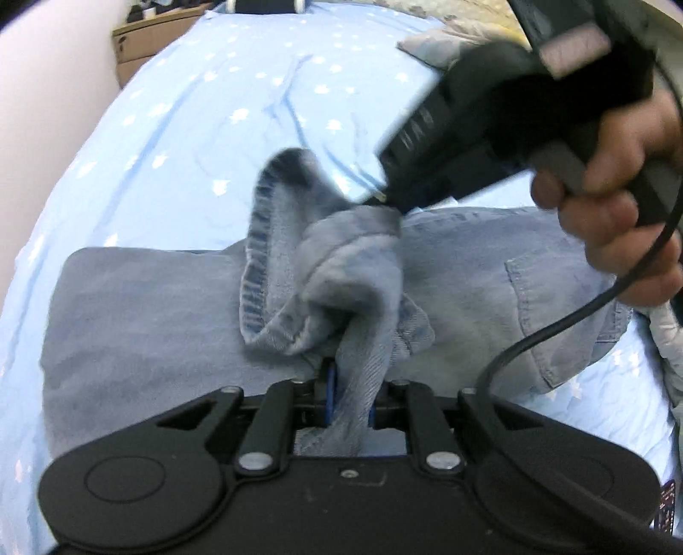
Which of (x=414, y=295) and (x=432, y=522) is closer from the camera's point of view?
(x=432, y=522)

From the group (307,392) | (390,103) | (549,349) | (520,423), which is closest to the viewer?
(520,423)

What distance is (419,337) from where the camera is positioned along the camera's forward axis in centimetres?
22.4

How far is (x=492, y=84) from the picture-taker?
0.082 meters

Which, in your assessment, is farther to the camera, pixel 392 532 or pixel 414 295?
pixel 414 295

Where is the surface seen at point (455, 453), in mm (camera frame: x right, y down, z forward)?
(23, 36, 61)

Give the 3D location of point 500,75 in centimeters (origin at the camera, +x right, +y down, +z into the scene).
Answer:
(5.0, -7.2, 7.9)

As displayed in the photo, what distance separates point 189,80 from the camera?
1.501 ft

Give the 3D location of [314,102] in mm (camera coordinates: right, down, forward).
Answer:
(-58, -309, 451)

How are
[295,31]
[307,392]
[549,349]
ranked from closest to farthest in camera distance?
[307,392]
[549,349]
[295,31]

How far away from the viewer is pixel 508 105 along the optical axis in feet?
0.292

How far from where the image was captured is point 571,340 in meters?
0.237

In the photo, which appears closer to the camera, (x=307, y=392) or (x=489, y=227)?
(x=307, y=392)

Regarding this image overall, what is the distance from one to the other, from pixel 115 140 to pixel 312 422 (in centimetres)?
53.0

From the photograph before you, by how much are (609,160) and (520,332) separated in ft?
0.582

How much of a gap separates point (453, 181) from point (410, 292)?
121 millimetres

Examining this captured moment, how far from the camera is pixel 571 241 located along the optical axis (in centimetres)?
28.0

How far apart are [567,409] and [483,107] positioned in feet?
1.067

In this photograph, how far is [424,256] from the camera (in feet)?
0.892

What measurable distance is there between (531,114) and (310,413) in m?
0.132

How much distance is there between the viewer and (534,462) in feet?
0.171

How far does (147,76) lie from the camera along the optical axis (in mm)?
464

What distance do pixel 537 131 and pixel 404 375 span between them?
176 millimetres
